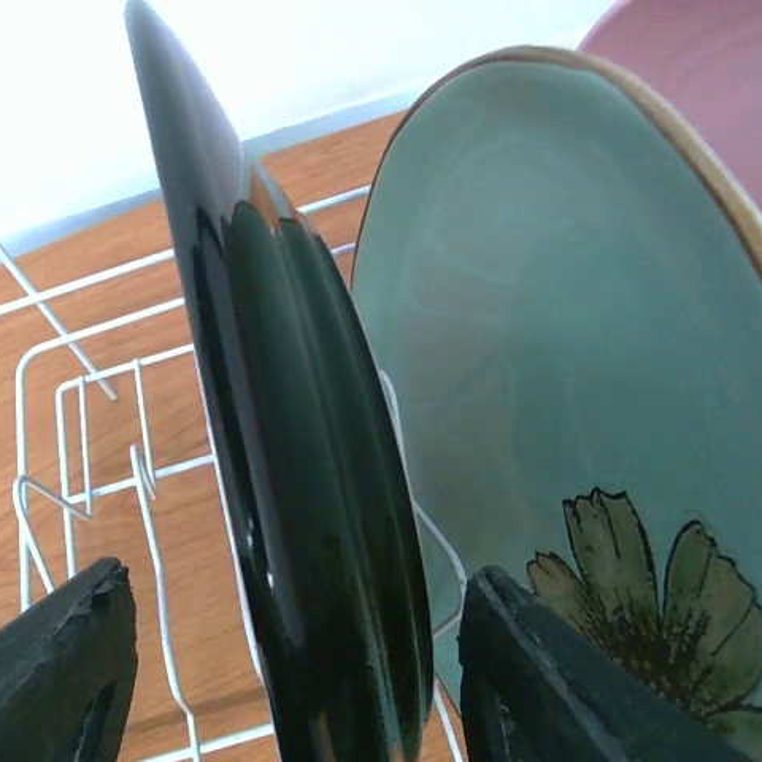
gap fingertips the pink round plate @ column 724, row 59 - 14.9 cm
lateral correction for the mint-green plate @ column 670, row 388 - right
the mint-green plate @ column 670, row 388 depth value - 11.4 cm
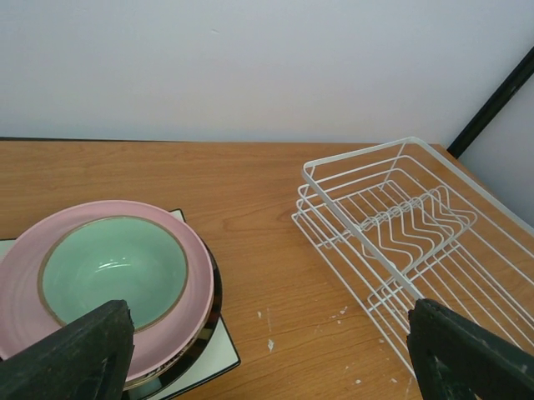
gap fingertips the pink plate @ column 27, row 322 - 29.5 cm
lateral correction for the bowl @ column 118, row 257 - left
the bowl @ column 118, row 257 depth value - 32.3 cm
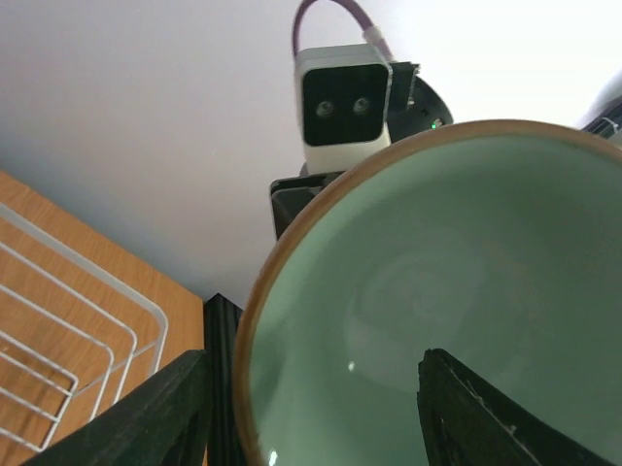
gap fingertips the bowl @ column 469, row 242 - 6.6 cm
